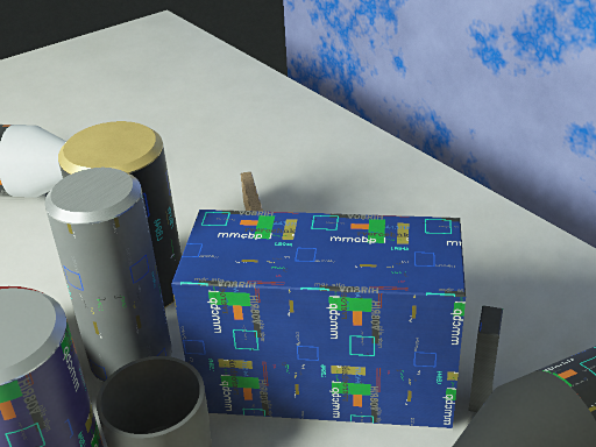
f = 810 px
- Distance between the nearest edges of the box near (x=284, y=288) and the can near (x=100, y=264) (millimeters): 24 millimetres
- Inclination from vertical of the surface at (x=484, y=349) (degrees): 0°
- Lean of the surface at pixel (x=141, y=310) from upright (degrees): 0°
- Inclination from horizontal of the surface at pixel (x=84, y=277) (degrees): 90°
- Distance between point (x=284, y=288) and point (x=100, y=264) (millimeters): 105 millimetres
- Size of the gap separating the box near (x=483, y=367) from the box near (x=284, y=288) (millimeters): 10 millimetres
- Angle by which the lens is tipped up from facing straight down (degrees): 54°
